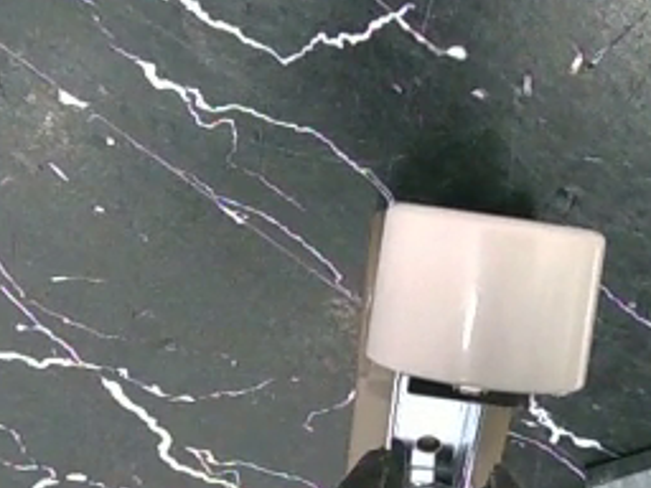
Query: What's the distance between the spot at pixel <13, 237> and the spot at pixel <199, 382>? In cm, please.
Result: It comes to 4.0cm.
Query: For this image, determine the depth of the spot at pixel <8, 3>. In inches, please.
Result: I'd estimate 6.1in.
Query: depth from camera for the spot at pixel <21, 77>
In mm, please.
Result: 160mm, roughly.
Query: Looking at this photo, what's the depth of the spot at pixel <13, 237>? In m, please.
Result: I'd say 0.173m.
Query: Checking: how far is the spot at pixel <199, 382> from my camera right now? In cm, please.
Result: Close to 18.3cm.
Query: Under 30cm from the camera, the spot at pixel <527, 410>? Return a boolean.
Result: true
